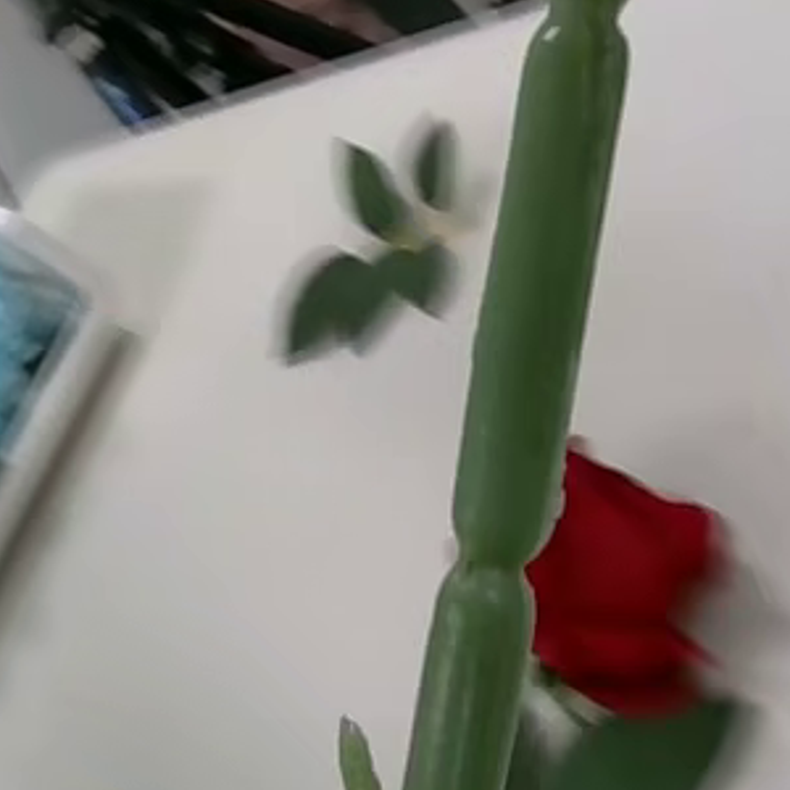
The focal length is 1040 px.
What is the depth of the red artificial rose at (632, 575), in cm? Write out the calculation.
True size ≈ 6.2 cm
Opposite edges: (590, 699), (659, 497)
Size in the image = √((659 - 590)² + (699 - 497)²) = 213 px
Distance = focal length · true size / size in the image = 1040 · 6.2 / 213 = 30.3 cm
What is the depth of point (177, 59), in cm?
106.2
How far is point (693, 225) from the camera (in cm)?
40.2
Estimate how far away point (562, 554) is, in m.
0.30
